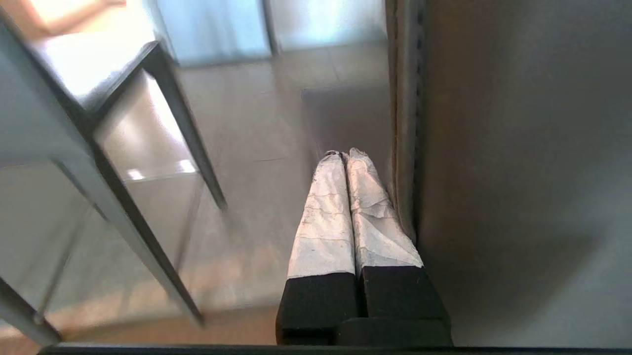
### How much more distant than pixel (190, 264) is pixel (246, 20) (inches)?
41.9 in.

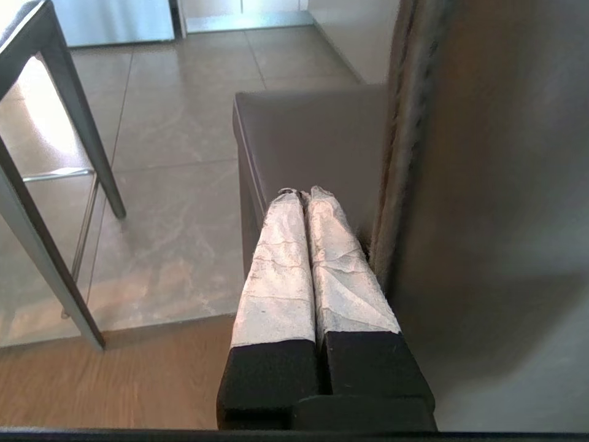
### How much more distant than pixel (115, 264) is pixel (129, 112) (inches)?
23.2 in.

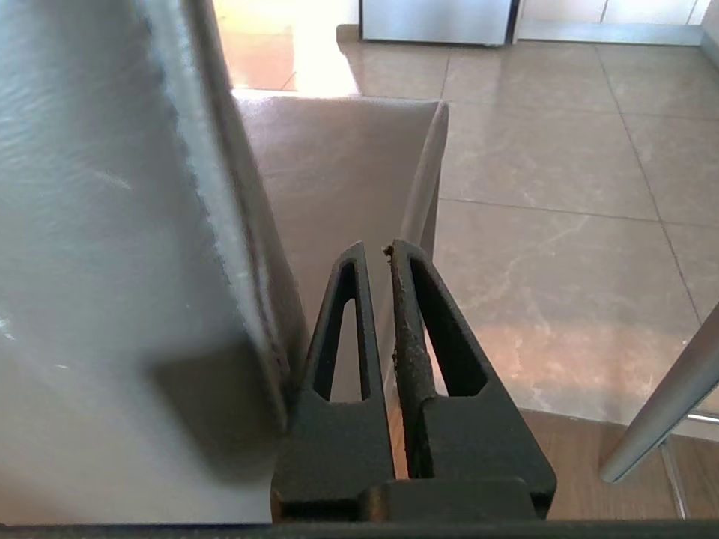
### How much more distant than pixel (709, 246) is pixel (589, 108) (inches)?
21.4 in.

